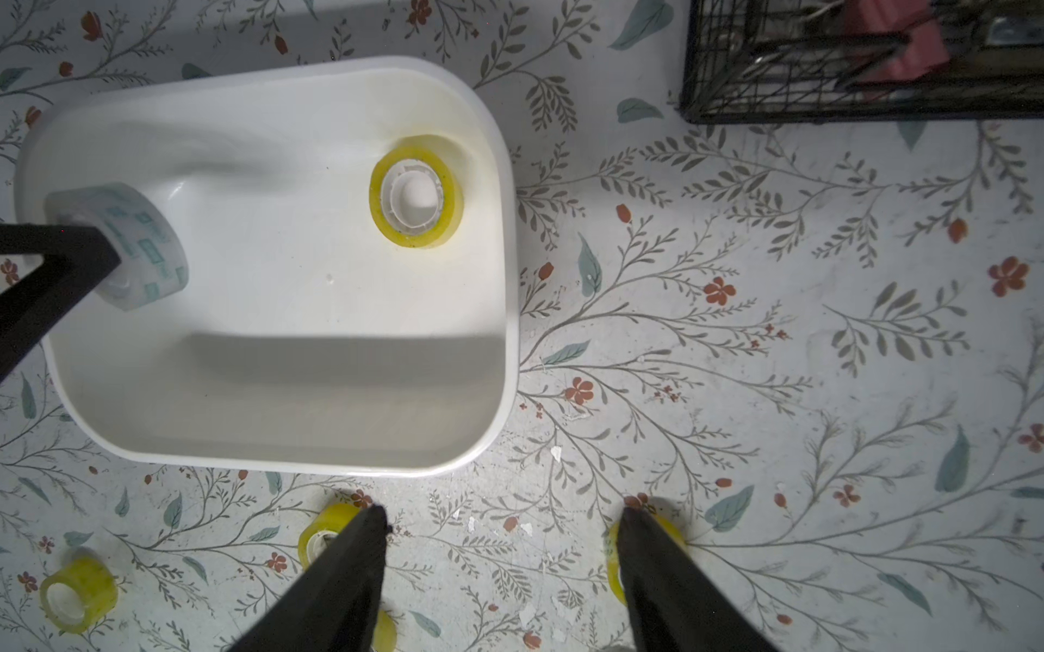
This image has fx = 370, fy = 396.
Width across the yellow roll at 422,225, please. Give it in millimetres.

50 mm.

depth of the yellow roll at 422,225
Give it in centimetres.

20.0 cm.

